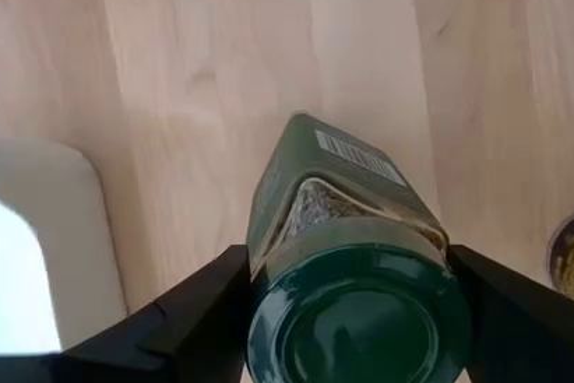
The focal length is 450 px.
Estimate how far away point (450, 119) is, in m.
0.205
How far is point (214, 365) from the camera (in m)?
0.072
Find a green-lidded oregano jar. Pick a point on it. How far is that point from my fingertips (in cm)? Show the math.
Where the fingertips would meet: at (351, 271), depth: about 11.0 cm
Green-lidded oregano jar: at (355, 291), depth: about 8.3 cm
Forward = object depth - fingertip depth = 8.3 - 11.0 = -2.7 cm
Right of the fingertips: about -0.2 cm
Down from the fingertips: about -0.1 cm
Straight-line distance = sqrt(forward^2 + right^2 + down^2) = sqrt((-2.7)^2 + (-0.2)^2 + (-0.1)^2) = 2.7 cm
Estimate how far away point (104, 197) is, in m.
0.222
